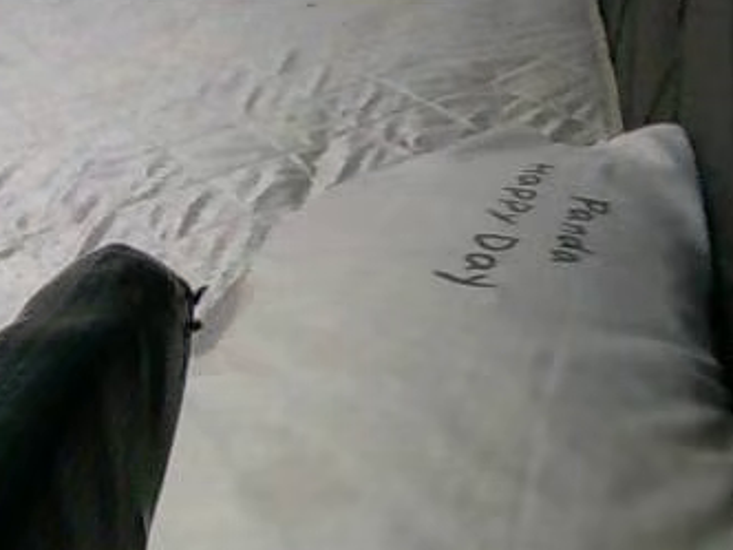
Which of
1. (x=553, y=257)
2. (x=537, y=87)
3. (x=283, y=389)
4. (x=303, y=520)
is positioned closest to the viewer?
(x=303, y=520)

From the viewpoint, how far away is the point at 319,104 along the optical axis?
1062 millimetres

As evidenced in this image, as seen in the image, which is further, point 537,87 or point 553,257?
point 537,87

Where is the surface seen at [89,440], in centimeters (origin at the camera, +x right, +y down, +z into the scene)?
(-2.2, 1.3, 7.4)

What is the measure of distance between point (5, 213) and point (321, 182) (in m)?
0.312

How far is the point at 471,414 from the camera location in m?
0.379

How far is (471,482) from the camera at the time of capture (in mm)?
350

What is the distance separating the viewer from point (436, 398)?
1.275ft

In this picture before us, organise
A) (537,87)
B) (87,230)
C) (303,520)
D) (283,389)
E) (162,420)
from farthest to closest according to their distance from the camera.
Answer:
(537,87), (87,230), (283,389), (303,520), (162,420)

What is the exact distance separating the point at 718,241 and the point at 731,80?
0.095 metres

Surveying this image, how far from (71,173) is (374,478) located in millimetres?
706

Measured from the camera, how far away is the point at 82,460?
7.3 cm

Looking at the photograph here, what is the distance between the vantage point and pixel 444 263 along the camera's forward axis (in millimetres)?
478

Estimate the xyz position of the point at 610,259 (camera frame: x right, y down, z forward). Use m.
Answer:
(0.134, -0.008, 0.491)

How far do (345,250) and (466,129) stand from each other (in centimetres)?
50.7

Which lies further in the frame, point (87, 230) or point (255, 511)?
point (87, 230)

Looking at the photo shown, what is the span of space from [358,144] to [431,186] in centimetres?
41.3

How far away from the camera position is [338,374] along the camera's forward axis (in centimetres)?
41.7

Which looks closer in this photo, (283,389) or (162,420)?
(162,420)

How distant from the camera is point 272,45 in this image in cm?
123.2

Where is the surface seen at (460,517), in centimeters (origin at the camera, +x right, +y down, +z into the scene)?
(3.5, 9.1, 33.7)

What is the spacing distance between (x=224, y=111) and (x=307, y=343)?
2.219ft

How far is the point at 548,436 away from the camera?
0.369 metres
